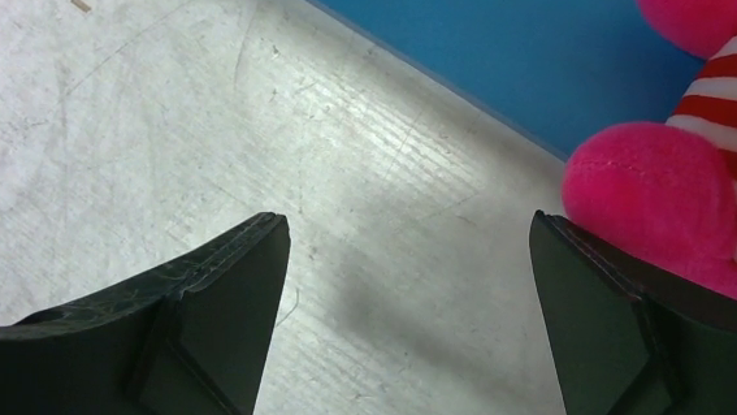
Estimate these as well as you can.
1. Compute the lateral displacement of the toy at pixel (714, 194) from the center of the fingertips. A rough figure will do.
0.07m to the right, approximately.
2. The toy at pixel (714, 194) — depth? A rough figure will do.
I'd say 0.12m.
